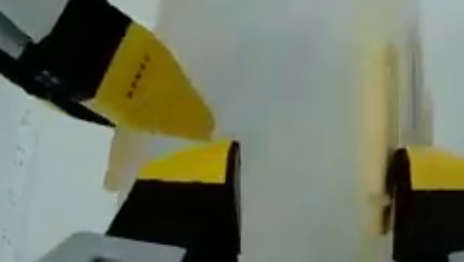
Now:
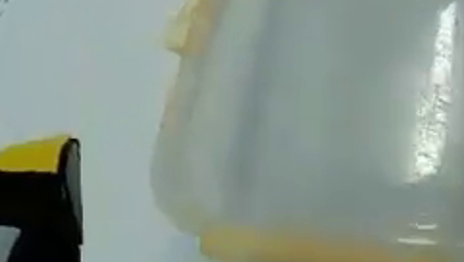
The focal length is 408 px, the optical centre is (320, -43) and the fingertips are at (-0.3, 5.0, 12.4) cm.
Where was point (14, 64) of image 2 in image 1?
[45, 169]
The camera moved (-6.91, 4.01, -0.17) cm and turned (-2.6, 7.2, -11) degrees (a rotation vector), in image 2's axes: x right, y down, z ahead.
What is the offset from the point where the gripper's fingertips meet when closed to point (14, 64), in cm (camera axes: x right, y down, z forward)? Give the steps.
In image 1: (45, 169)
Lens distortion: too large to triangulate
Depth ~ 23.4 cm
Right of the camera ~ -22.9 cm
Down from the camera ~ 8.0 cm
Offset = (right, down, depth) - fingertips = (-22.9, 8.0, 23.4) - (-0.3, 5.0, 12.4) = (-22.6, 3.0, 11.0) cm
Would the fingertips close on that exact spot? no
